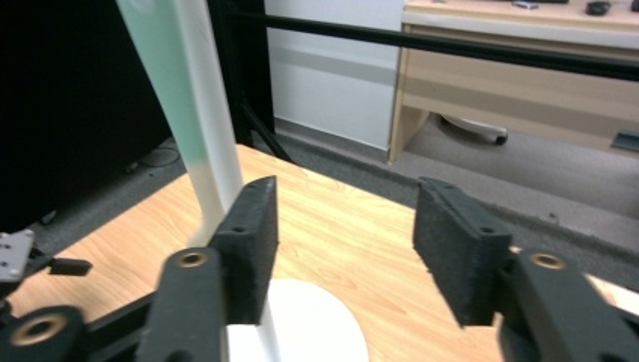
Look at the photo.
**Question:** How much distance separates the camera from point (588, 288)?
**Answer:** 6 cm.

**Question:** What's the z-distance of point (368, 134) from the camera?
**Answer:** 171 cm.

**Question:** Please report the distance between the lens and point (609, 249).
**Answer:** 127 cm.

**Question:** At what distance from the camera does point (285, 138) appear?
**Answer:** 201 cm.

